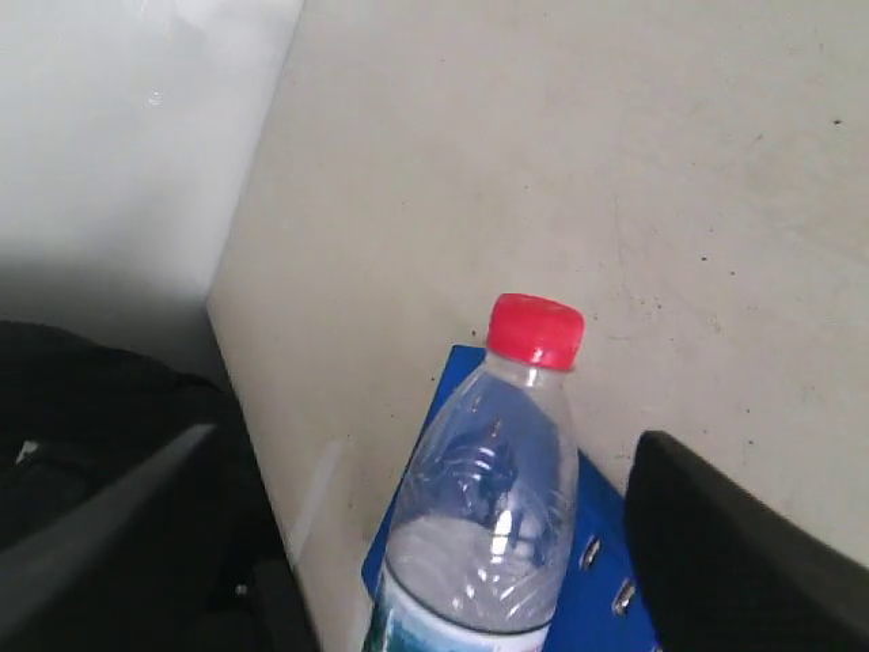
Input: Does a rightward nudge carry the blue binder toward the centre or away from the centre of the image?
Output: Away from the centre
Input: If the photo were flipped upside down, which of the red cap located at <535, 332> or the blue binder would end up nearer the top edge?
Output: The blue binder
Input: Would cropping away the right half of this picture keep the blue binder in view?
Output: No
